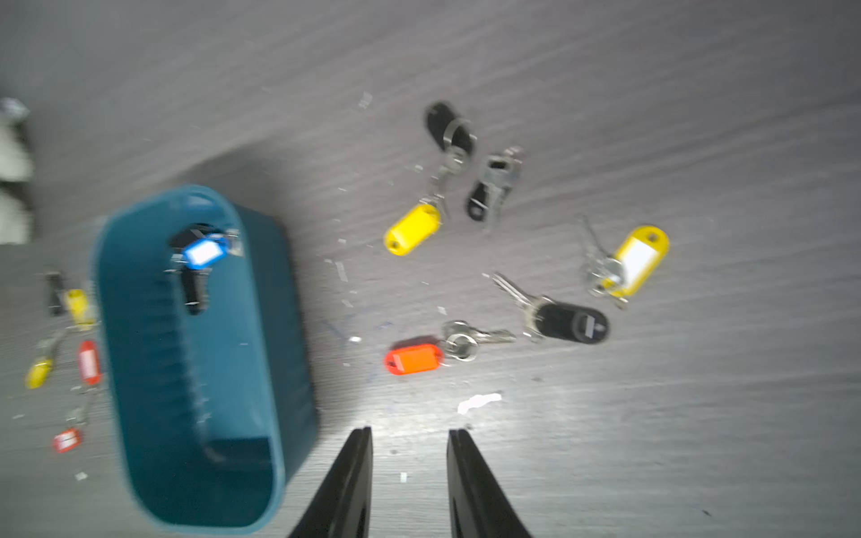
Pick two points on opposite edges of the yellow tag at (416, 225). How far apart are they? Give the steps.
Actual size ≈ 5.1 cm
Opposite edges: (388, 248), (437, 209)
Size in pixels = √((437 − 388)² + (248 − 209)²) = 63 px
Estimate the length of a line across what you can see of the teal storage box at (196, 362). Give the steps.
Actual size ≈ 16.2 cm
Opposite edges: (107, 377), (304, 345)
Size in pixels = √((304 − 107)² + (377 − 345)²) = 200 px
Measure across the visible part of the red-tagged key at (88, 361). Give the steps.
Actual size ≈ 5.5 cm
Opposite edges: (84, 341), (93, 385)
Size in pixels = √((93 − 84)² + (385 − 341)²) = 45 px
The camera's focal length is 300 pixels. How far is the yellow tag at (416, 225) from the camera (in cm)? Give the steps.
Distance = focal length × actual size ÷ size in pixels = 300 × 5.1 ÷ 63 = 24.3 cm
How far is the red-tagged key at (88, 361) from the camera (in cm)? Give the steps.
Distance = focal length × actual size ÷ size in pixels = 300 × 5.5 ÷ 45 = 36.7 cm
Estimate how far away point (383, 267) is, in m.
0.259
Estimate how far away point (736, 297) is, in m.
0.191
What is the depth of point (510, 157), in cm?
22.6
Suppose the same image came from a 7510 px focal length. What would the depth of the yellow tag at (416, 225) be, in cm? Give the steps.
Distance = focal length × actual size ÷ size in pixels = 7510 × 5.1 ÷ 63 = 608.0 cm
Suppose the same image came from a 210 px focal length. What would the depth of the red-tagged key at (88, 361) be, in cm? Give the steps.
Distance = focal length × actual size ÷ size in pixels = 210 × 5.5 ÷ 45 = 25.7 cm
